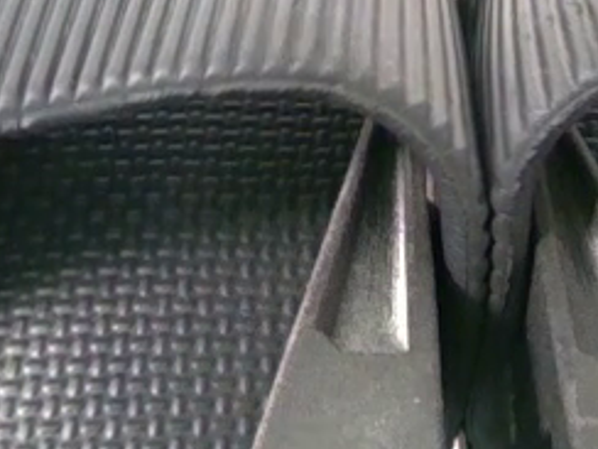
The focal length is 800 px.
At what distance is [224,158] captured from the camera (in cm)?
11.7

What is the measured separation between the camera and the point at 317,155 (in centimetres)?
11.2

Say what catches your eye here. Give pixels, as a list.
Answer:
- black slippers (241, 30)

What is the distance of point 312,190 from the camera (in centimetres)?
11.1

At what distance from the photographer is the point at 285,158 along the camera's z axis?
11.4 centimetres
